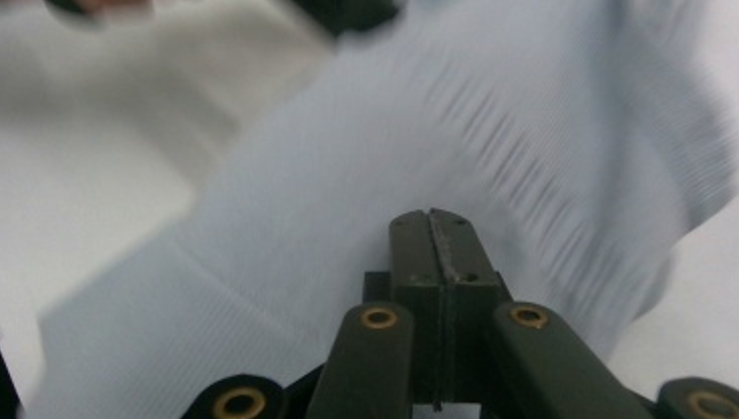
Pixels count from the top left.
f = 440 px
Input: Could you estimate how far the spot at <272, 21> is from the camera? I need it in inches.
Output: 10 in
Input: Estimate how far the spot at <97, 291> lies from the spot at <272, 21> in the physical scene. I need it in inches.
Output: 6 in
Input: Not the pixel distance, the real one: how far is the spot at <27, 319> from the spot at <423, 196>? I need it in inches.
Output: 7 in
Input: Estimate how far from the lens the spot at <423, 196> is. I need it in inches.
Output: 6 in
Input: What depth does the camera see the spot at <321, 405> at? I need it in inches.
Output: 2 in
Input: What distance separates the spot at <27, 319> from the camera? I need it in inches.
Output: 7 in
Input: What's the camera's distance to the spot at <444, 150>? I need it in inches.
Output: 7 in
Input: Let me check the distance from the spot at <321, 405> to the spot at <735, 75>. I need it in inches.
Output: 9 in
